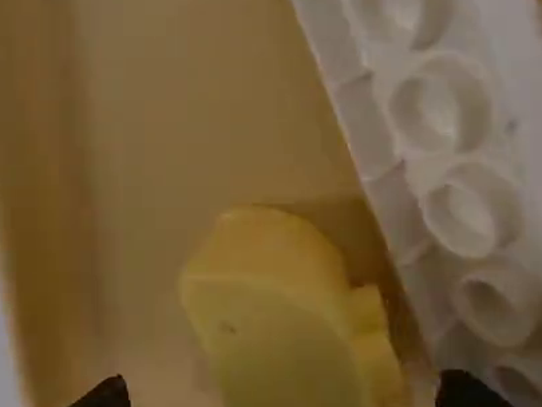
depth order the surface at <114, 193> vs the surface at <541, 355> - farther ... the surface at <114, 193>
viewer distance to the surface at <174, 109> ... 3.9 inches
the surface at <353, 62> z distance from camera ... 3.4 inches
the surface at <440, 304> depth value ... 3.5 inches
